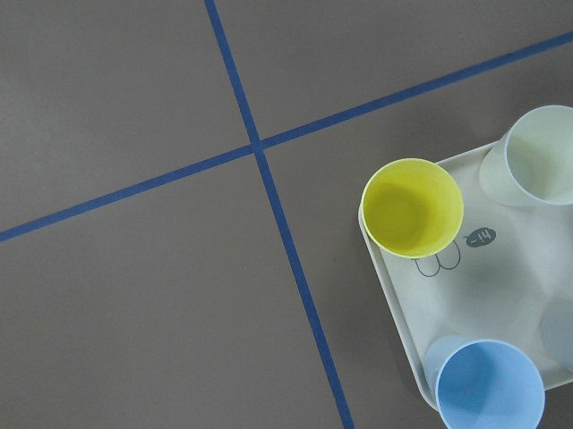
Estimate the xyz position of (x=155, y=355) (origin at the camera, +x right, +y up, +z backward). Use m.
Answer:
(-0.128, -0.135, -0.405)

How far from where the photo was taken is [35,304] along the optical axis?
0.421 meters

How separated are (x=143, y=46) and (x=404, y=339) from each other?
0.395m

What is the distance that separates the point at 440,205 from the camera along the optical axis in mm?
355

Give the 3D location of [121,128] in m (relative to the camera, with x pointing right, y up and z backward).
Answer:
(-0.172, 0.092, -0.432)

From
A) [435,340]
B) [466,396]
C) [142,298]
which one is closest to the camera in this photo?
[466,396]

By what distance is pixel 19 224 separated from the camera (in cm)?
43.1

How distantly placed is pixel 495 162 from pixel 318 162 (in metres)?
0.157

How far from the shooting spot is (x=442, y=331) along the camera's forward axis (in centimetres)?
38.4

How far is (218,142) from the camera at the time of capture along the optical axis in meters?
0.422

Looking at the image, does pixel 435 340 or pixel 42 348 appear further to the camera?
pixel 42 348

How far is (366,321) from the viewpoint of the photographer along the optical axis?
1.285 ft

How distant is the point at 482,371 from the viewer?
36.5 centimetres

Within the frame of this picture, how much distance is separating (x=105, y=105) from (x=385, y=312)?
35.4cm

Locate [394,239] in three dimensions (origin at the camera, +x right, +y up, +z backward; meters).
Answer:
(0.101, -0.022, -0.393)

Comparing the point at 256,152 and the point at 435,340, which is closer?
the point at 435,340

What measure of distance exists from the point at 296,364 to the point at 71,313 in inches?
9.08

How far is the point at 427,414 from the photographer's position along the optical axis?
379 mm

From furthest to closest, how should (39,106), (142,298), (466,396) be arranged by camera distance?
(39,106) > (142,298) > (466,396)

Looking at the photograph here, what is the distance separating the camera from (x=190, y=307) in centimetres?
40.7

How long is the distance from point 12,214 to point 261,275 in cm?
27.0

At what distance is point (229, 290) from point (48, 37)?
1.108ft

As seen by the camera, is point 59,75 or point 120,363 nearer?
point 120,363
